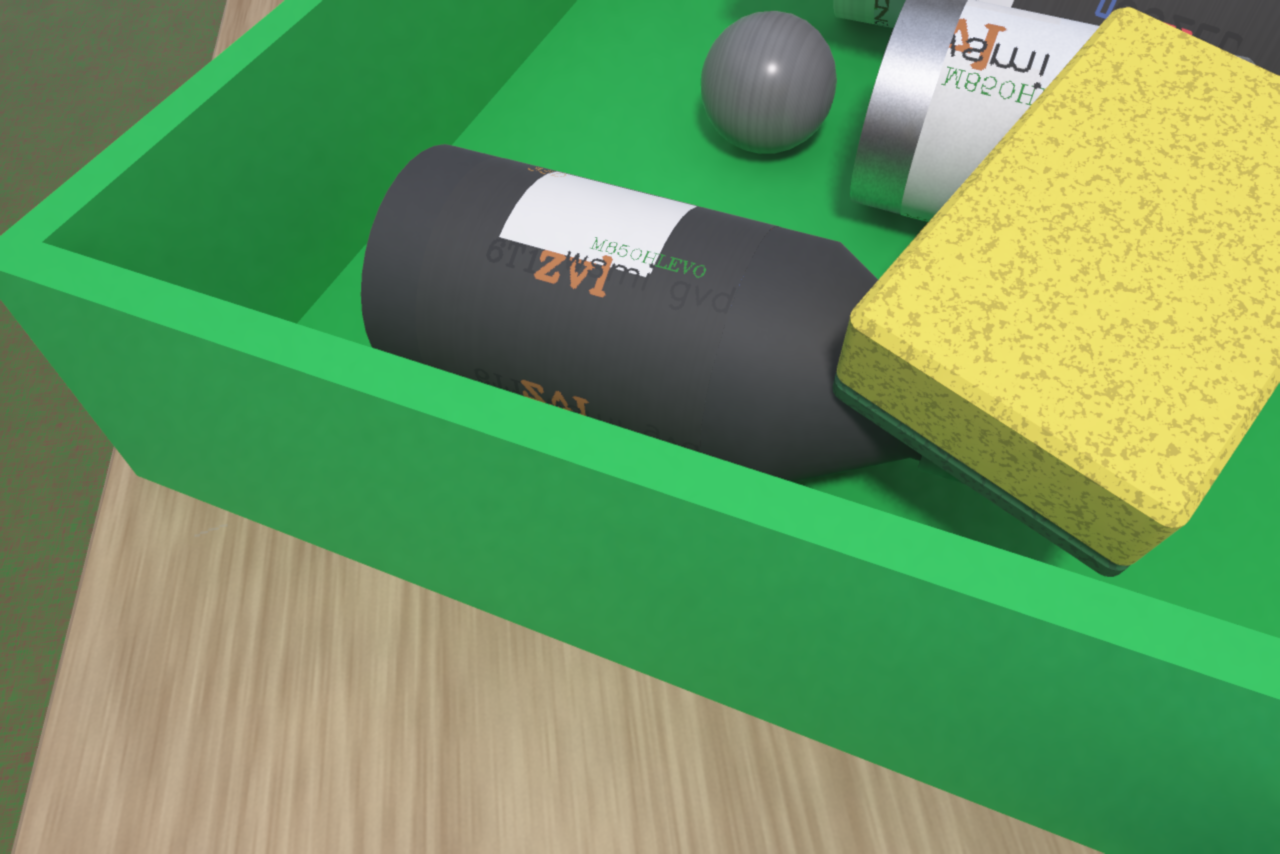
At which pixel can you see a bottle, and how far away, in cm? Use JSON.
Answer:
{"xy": [624, 310], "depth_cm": 20.7}

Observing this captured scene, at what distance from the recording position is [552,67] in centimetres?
35.7

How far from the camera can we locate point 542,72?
355 millimetres

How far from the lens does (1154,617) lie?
13.9cm

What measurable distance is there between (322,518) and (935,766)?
0.14 metres

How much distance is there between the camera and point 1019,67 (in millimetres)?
246

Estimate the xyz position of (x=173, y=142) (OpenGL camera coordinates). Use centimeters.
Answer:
(-10.6, 6.4, -22.0)

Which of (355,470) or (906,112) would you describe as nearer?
(355,470)

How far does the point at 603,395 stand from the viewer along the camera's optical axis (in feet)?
0.70

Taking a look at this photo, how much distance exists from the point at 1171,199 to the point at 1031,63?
83 mm

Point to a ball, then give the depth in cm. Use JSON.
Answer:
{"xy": [768, 82], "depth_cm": 28.9}

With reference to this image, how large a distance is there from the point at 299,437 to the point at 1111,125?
6.70 inches

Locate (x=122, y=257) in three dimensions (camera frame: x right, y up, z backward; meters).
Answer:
(-0.115, 0.038, -0.216)

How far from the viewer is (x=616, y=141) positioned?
0.33m

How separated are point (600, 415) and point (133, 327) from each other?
96mm

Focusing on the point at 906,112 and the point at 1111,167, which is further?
the point at 906,112

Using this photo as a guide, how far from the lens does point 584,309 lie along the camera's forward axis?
0.21m

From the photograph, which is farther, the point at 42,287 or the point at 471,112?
the point at 471,112

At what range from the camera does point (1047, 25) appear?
0.827ft
